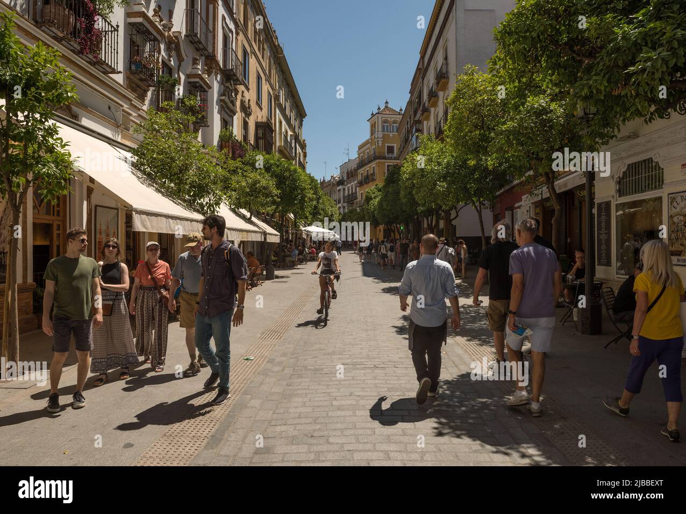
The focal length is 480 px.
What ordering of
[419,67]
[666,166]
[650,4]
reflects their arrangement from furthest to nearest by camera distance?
[419,67] > [666,166] > [650,4]

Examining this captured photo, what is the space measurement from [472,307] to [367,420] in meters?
8.44

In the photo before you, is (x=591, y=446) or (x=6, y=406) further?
(x=6, y=406)

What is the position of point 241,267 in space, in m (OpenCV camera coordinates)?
(-1.06, 0.11, 5.07)

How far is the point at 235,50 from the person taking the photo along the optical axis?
25287mm

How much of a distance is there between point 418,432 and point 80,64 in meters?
10.3

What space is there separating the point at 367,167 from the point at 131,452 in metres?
77.6

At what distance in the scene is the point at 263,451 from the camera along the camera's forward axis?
3.79 meters

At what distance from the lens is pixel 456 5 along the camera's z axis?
28.1 meters

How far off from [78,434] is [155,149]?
843 cm

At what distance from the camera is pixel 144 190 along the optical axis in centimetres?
970

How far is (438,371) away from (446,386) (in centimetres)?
59

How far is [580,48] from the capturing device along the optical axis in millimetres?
7098

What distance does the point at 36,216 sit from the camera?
942 centimetres

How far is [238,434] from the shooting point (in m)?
4.16

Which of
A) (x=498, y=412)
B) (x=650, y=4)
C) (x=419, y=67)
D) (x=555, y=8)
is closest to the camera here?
(x=498, y=412)

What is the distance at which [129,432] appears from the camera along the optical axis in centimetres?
414

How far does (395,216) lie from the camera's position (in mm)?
42303

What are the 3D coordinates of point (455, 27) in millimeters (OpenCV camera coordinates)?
(6565, -13455, 28375)

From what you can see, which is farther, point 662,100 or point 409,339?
point 662,100

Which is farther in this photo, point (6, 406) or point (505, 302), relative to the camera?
point (505, 302)

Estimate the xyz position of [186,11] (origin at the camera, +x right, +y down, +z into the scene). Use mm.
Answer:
(-5771, -9062, 17770)

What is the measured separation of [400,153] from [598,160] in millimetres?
48041
